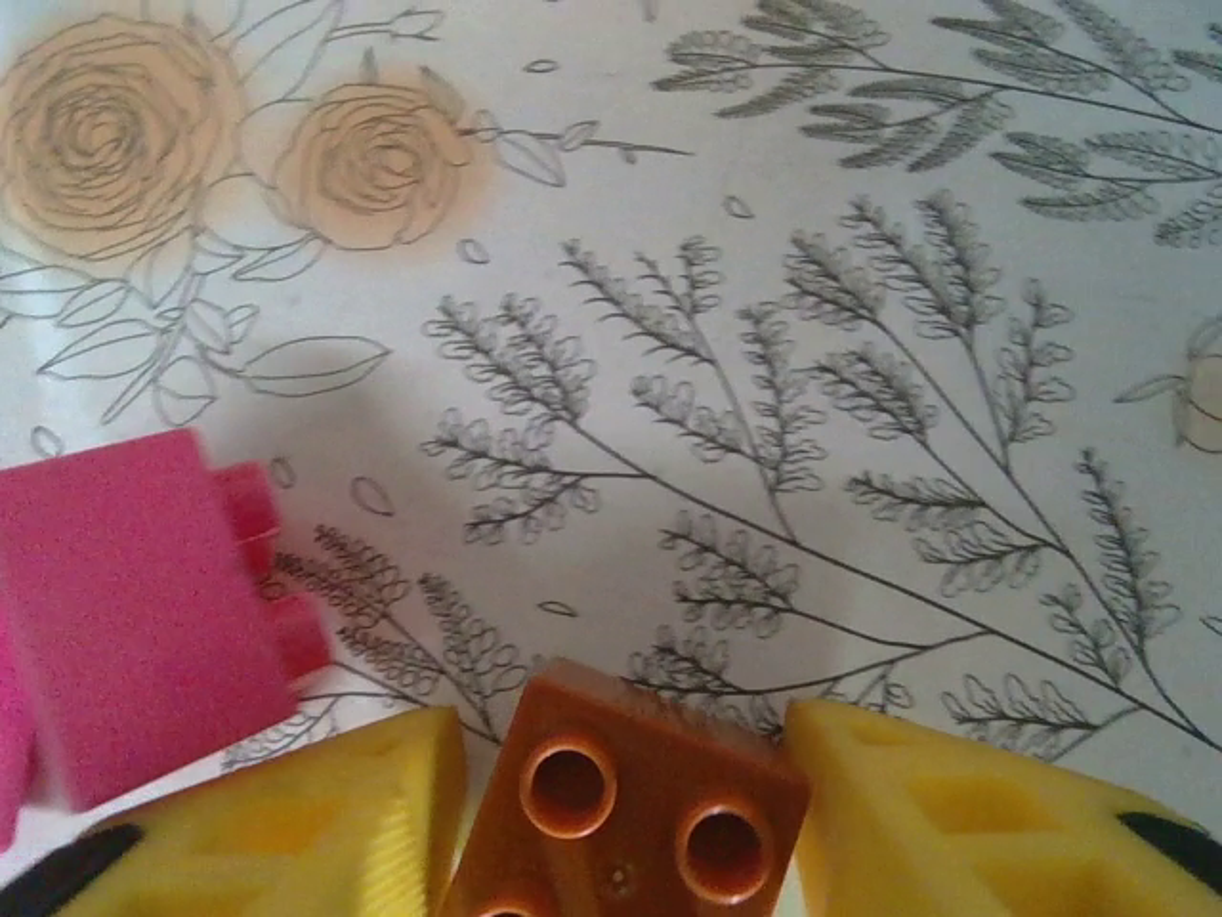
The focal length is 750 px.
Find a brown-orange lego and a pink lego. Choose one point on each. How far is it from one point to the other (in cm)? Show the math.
Brown-orange lego: pixel (631, 803), depth ≈ 7.7 cm
Pink lego: pixel (136, 612), depth ≈ 7.0 cm
Offset across the image ≈ 5.1 cm
Depth offset = 7.7 − 7.0 = 0.7 cm
Total distance = √(offset across the image² + depth offset²) = √(5.1² + 0.7²) = 5.1 cm
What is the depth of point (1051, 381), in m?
0.10
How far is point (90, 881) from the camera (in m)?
0.06
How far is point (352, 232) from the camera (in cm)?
10.6
